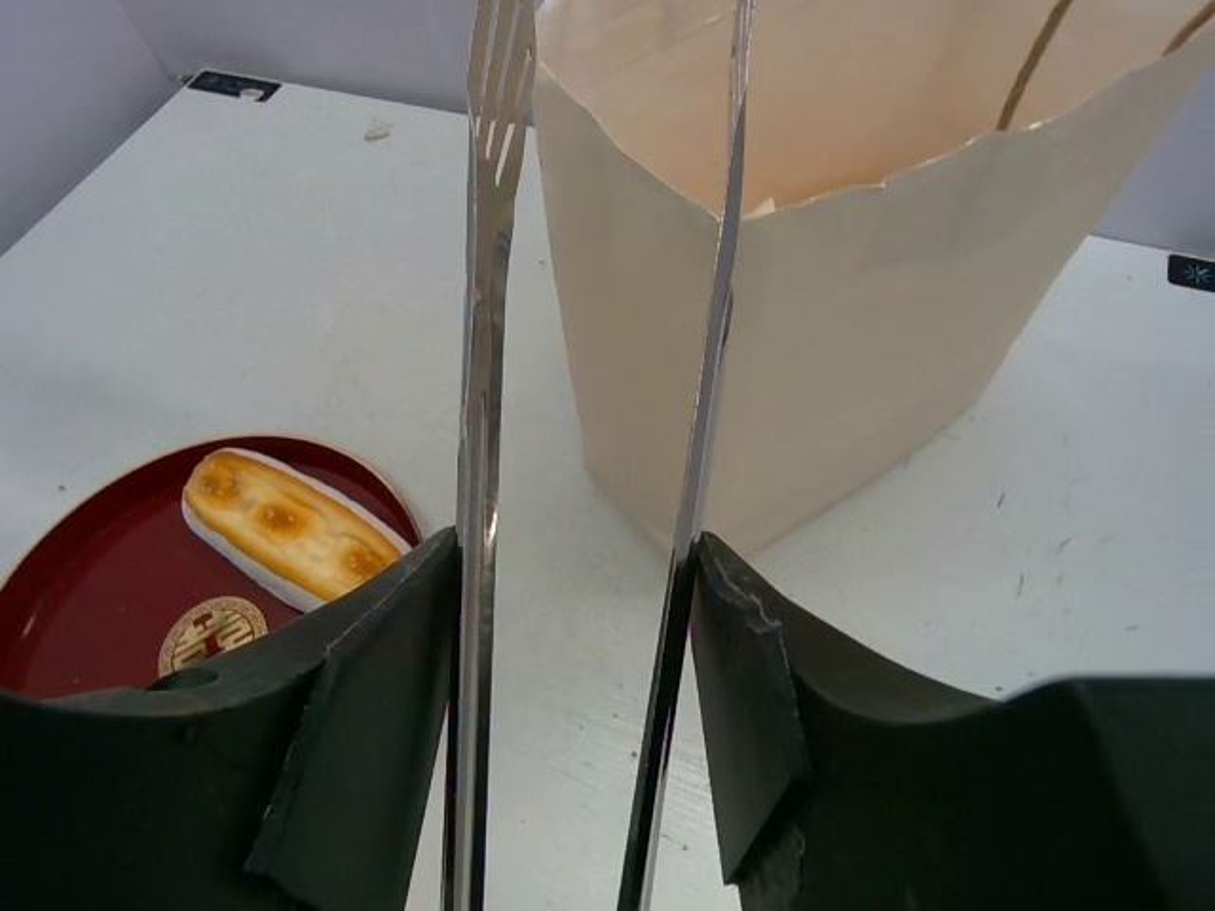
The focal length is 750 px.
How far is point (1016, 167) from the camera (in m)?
0.24
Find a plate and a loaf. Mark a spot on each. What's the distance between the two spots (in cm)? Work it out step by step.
Plate: at (120, 598), depth ≈ 49.9 cm
Loaf: at (300, 539), depth ≈ 46.0 cm
Difference in the image plane ≈ 14.7 cm
Depth difference = 49.9 - 46.0 = 3.9 cm
Total distance = √(difference in the image plane² + depth difference²) = √(14.7² + 3.9²) = 15.2 cm
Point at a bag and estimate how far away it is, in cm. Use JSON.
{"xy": [859, 331], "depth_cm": 29.0}
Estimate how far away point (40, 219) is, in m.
0.77
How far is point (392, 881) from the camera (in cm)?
10.1
